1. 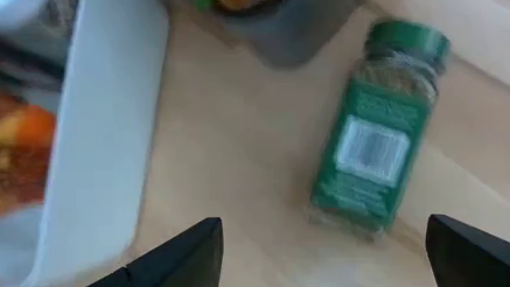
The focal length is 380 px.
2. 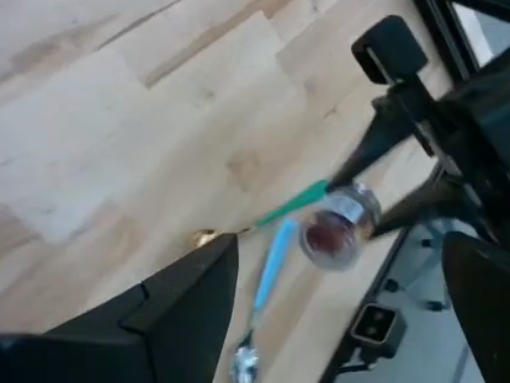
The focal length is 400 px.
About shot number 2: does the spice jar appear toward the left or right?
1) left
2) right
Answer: 2)
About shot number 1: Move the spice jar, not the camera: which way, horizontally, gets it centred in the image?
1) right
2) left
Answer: 2)
